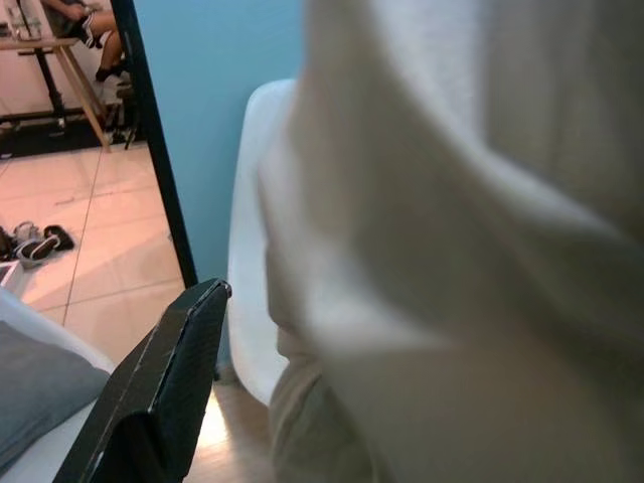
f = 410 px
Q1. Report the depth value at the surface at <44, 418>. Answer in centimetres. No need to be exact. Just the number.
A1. 58

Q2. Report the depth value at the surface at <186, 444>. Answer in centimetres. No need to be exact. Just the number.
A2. 8

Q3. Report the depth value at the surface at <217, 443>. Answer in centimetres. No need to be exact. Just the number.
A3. 101

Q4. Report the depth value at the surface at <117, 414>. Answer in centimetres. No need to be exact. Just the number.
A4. 7

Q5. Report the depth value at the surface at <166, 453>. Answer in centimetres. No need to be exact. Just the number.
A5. 7

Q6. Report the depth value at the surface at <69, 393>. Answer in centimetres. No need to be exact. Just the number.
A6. 61

